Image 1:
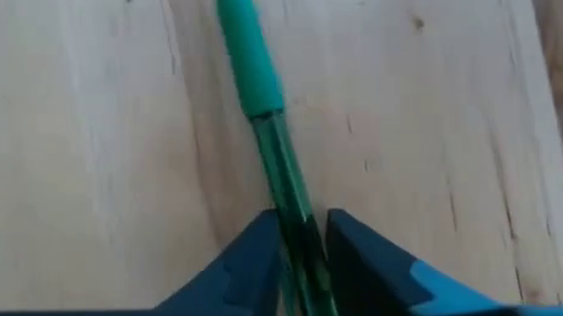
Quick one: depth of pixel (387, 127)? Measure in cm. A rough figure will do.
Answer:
approximately 11 cm
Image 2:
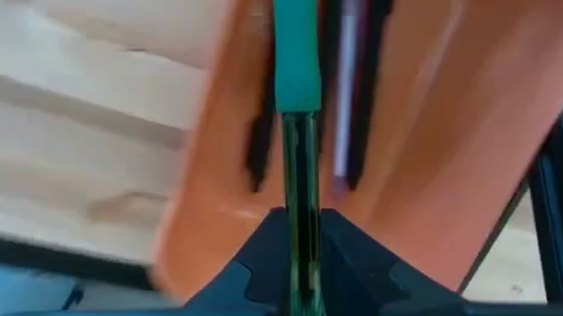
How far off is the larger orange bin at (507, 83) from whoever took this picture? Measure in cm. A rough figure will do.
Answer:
approximately 20 cm
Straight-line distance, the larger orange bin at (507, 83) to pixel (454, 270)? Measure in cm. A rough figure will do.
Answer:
approximately 10 cm
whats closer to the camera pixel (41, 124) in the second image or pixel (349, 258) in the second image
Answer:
pixel (349, 258) in the second image
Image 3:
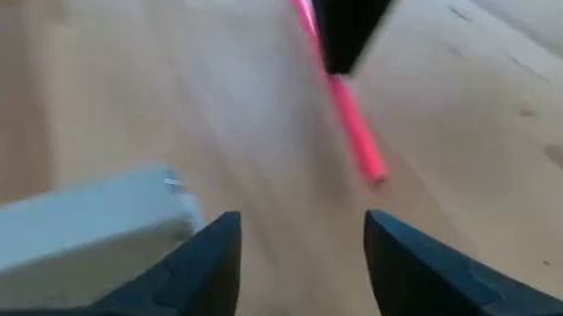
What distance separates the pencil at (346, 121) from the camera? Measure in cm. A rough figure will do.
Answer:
approximately 18 cm
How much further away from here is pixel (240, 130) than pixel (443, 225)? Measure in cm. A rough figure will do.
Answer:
approximately 4 cm
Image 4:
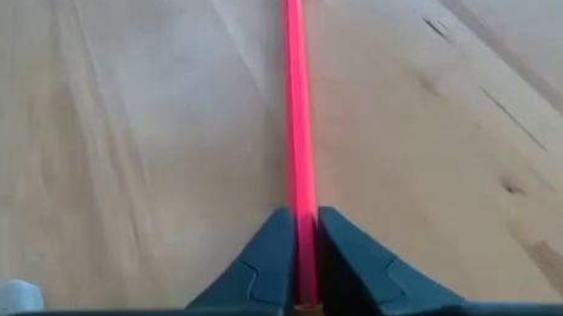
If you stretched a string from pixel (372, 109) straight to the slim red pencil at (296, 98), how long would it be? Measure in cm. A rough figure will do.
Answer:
approximately 2 cm
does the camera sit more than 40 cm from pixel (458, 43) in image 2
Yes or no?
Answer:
no
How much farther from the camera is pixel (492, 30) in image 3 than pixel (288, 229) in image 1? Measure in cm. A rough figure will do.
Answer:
10 cm
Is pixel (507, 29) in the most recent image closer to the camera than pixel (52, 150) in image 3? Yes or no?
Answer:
yes
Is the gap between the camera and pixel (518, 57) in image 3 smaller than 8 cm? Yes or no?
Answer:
no
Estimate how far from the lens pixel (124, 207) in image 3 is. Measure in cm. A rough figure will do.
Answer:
approximately 12 cm
